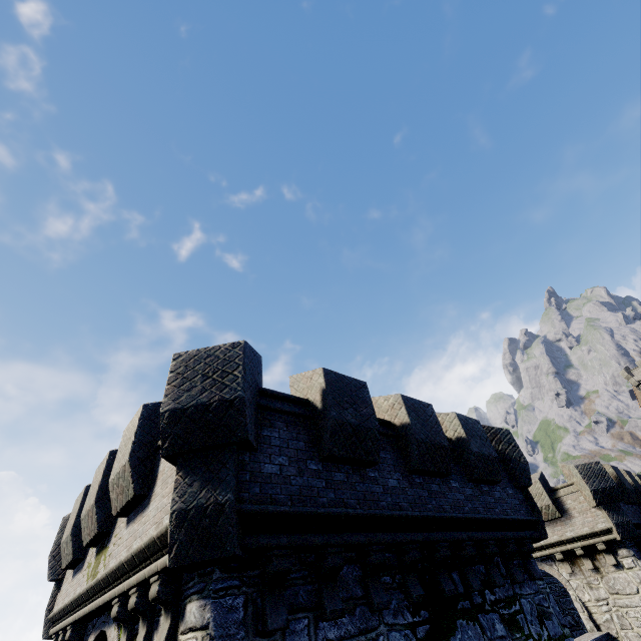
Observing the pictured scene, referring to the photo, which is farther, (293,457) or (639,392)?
(639,392)

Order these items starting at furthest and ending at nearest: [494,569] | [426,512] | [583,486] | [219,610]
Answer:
[583,486]
[494,569]
[426,512]
[219,610]

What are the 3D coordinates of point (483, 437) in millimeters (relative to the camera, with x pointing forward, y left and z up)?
(9594, -4872, -3493)

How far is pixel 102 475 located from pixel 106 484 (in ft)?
0.79

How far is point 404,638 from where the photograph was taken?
5.32 metres

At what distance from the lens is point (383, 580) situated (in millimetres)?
5742

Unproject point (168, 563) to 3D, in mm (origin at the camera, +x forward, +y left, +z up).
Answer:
(4109, 1946, -3114)

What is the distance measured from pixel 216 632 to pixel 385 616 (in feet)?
9.64

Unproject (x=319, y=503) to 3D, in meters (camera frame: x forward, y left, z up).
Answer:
(5.35, 0.01, -3.05)

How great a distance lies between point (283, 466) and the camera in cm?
536

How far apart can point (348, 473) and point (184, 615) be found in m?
3.16

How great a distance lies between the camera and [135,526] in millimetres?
5875

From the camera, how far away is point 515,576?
25.8 feet

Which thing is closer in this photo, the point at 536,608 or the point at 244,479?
the point at 244,479

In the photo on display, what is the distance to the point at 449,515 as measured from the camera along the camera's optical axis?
23.4 feet

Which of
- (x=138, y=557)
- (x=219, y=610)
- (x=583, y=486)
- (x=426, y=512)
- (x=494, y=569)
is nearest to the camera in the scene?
(x=219, y=610)

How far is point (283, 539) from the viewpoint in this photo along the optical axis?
468cm

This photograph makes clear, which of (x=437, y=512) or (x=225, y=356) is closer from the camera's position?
(x=225, y=356)

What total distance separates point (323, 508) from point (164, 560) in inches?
93.2

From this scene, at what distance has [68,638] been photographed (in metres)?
7.54

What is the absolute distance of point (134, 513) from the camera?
6219 millimetres

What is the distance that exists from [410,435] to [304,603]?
3.94 m

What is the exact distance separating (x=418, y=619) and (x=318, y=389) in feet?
14.4
